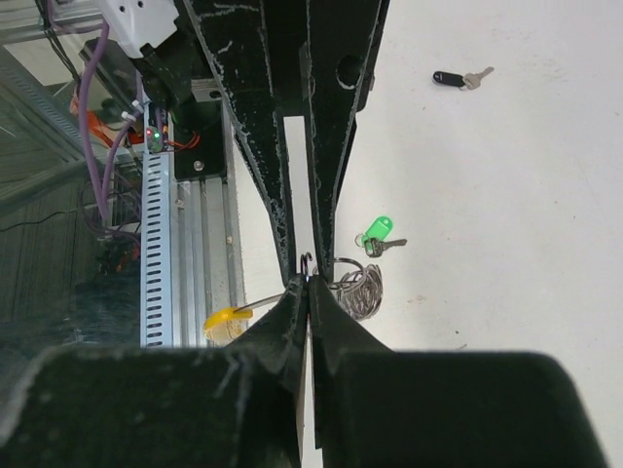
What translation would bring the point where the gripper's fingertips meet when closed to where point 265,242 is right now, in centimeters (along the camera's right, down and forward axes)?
(-5.8, -1.1, 32.0)

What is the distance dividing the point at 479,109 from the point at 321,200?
47.9 cm

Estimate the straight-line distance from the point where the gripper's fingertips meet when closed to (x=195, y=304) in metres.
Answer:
0.34

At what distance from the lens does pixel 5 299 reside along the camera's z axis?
4.123 ft

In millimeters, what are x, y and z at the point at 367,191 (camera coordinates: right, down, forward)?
(70, -58, 486)

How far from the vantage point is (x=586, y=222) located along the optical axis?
45.6 cm

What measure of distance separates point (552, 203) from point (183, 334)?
47.5 cm

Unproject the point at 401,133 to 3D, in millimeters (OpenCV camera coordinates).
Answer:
(120, -141, 514)

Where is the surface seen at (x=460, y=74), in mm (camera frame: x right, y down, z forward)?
(214, -234, 543)

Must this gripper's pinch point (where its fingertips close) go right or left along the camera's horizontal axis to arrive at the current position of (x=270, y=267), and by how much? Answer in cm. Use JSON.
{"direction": "left", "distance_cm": 5.0}

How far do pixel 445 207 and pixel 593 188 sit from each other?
0.616ft

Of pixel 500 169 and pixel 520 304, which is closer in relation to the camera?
pixel 520 304

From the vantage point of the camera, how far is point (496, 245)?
0.45m

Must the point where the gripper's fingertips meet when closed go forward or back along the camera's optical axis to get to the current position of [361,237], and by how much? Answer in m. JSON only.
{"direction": "forward", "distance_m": 0.315}

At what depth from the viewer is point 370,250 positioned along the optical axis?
17.97 inches

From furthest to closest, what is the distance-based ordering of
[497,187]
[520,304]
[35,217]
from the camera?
[35,217]
[497,187]
[520,304]

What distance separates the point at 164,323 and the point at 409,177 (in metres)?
0.35

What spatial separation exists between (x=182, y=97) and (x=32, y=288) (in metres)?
1.19

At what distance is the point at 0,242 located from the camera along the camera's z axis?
132.9 centimetres

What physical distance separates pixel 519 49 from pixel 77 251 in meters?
1.37

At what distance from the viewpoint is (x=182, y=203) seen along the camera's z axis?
19.51 inches

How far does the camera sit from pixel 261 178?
0.422ft

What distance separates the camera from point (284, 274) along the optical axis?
0.488ft

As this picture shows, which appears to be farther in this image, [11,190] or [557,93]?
[11,190]

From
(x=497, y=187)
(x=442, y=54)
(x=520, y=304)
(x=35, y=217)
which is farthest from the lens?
(x=35, y=217)

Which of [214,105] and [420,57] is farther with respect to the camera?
[420,57]

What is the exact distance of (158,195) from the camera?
504mm
